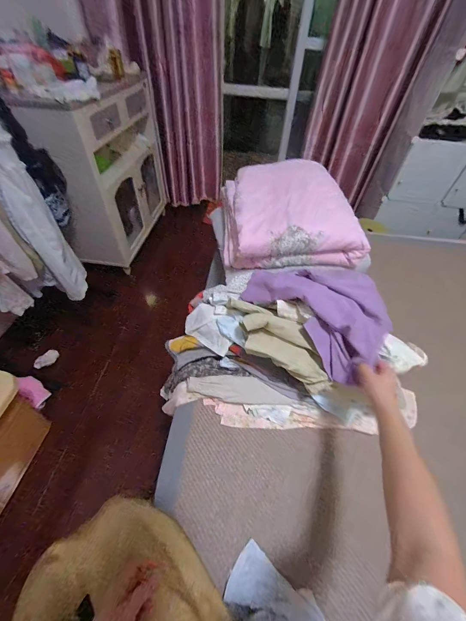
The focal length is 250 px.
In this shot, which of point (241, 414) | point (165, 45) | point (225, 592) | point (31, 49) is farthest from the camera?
point (165, 45)

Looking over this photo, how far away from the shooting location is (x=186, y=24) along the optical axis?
1604mm

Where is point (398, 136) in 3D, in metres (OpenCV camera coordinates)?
(1.244, -1.305, 1.892)

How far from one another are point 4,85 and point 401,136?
2386mm

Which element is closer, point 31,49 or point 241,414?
point 241,414

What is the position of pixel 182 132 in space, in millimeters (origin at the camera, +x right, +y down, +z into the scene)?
(-400, -1412, 2003)

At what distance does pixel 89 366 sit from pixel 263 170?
51.48 inches

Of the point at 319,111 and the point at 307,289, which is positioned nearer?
the point at 307,289

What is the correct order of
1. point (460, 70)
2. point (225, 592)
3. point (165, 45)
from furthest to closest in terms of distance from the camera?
point (165, 45) > point (460, 70) > point (225, 592)

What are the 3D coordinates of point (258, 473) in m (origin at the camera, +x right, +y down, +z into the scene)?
(0.063, 0.400, 0.618)

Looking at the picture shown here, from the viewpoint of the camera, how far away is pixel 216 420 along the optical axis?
0.678m

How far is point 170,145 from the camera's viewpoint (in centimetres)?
204.1

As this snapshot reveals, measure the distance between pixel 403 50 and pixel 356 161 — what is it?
62.9 cm

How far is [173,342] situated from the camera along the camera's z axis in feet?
2.657

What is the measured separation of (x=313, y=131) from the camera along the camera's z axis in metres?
1.918

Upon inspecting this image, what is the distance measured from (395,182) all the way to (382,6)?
95.1 cm

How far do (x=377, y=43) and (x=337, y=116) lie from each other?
38.2 centimetres

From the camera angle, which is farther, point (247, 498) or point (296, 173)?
point (296, 173)

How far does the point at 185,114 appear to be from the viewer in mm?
1902

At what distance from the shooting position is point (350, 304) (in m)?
0.577

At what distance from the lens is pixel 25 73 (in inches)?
40.79

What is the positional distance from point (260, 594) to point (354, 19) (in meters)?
2.574

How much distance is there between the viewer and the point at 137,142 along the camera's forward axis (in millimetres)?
1710
